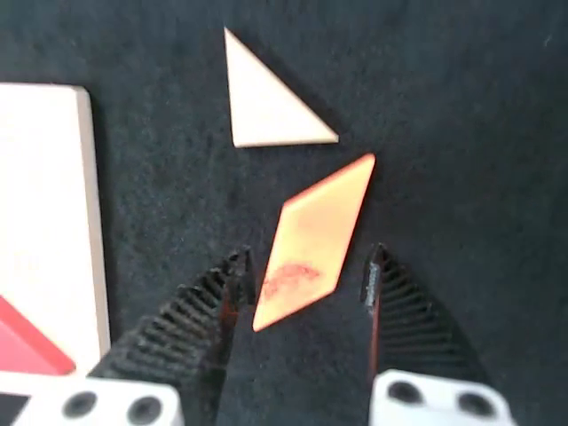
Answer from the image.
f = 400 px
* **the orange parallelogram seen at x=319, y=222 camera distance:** 142 mm
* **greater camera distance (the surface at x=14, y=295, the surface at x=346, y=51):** the surface at x=14, y=295
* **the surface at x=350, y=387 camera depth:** 167 mm
